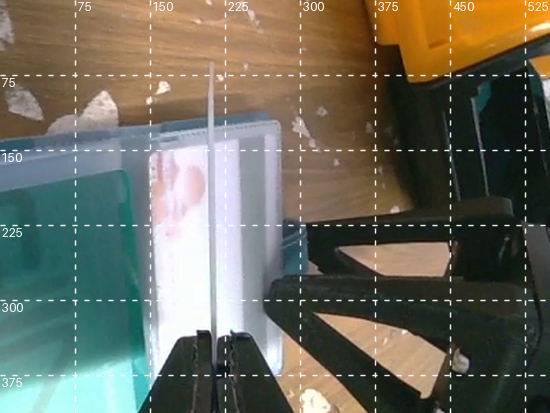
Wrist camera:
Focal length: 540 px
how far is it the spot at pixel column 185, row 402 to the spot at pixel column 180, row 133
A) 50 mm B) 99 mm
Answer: B) 99 mm
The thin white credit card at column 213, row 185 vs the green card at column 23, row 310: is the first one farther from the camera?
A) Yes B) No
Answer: A) Yes
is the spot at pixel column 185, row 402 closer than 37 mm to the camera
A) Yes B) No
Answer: B) No
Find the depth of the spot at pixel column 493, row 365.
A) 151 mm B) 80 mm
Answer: A) 151 mm
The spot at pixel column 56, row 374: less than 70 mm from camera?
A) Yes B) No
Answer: B) No
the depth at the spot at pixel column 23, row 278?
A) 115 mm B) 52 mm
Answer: A) 115 mm
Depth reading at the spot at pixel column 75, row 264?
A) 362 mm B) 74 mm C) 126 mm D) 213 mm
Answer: C) 126 mm
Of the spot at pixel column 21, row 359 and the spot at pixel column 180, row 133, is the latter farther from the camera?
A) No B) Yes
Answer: B) Yes
